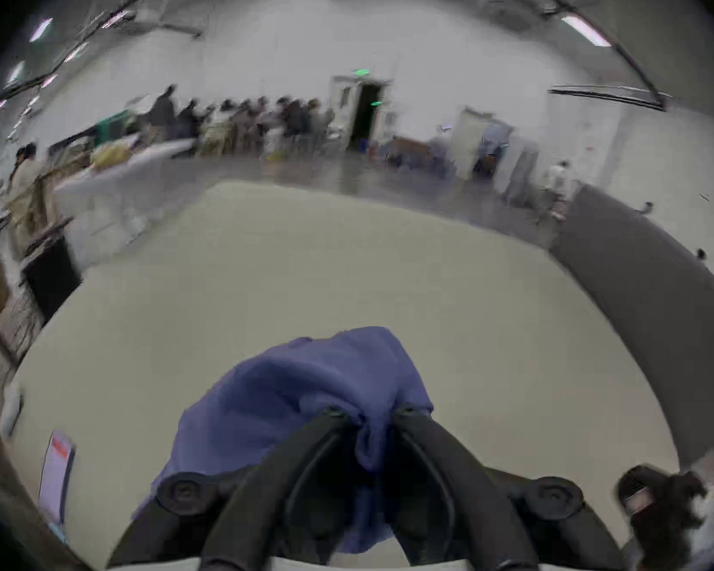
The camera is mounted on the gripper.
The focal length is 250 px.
1. Is the distance from the camera to the spot at [245, 227] greater than the distance to the spot at [345, 142]?
nope
2. Who's farther from the camera here, the spot at [347, 182] or the spot at [549, 417]?
the spot at [347, 182]
3. Determine whether the spot at [177, 356] is located at a distance greater than 20 centimetres from the camera.
yep
4. Quick one: depth of the spot at [491, 431]?
34.4 centimetres
5. How far is the spot at [472, 285] from me, looking through this camera?
72.2 centimetres
6. Please estimate how far the spot at [472, 285] lies from the spot at [549, 417].
45.7 centimetres
7. Please determine how far apart the spot at [345, 142] and the spot at [491, 431] are.
723.3 centimetres
